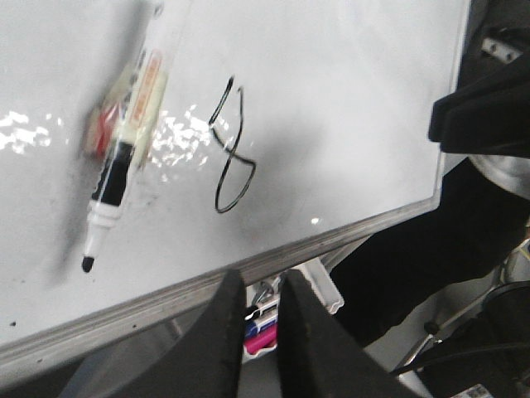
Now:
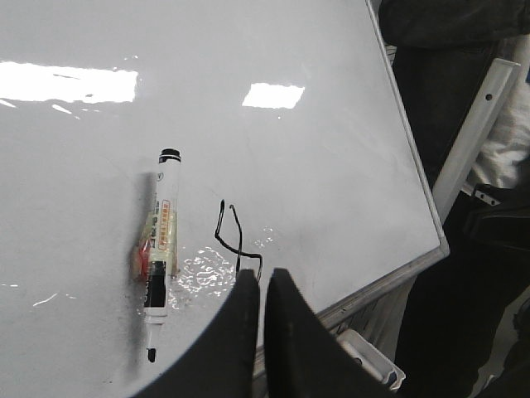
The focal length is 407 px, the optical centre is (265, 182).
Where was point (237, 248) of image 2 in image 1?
[231, 147]
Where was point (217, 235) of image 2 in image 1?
[211, 124]
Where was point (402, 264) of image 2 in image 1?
[391, 206]
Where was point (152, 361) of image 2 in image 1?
[87, 270]
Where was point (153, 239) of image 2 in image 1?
[125, 106]
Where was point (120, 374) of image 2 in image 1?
[39, 273]
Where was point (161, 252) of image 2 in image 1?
[132, 129]
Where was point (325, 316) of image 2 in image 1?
[301, 246]
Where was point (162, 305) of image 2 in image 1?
[117, 204]
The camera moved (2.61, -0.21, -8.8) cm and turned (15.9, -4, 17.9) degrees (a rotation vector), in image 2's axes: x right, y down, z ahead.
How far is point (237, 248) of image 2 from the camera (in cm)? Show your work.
Same point in image 1: (231, 147)
Lens distortion: small
Corrected for the turn = (231, 147) rotated by (-15.9, 4, -17.9) degrees = (267, 267)
Parallax in x = 267 - 237 = 30 px
Pixels from centre = 267 - 265 = 2 px
Depth = (focal length * move right - pixels from centre * move ahead) / parallax = (407 * 2.61 - 2 * (-8.8)) / 30 = (1062.27 - (-17.6)) / 30 = 1079.87 / 30 = 36.0 cm
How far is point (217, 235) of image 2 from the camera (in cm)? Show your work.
Same point in image 1: (211, 124)
Lens distortion: small
Corrected for the turn = (211, 124) rotated by (-15.9, 4, -17.9) degrees = (242, 251)
Parallax in x = 242 - 217 = 25 px
Pixels from centre = 242 - 265 = -23 px
Depth = (focal length * move right - pixels from centre * move ahead) / parallax = (407 * 2.61 - (-23) * (-8.8)) / 25 = (1062.27 - 202.4) / 25 = 859.87 / 25 = 34.4 cm
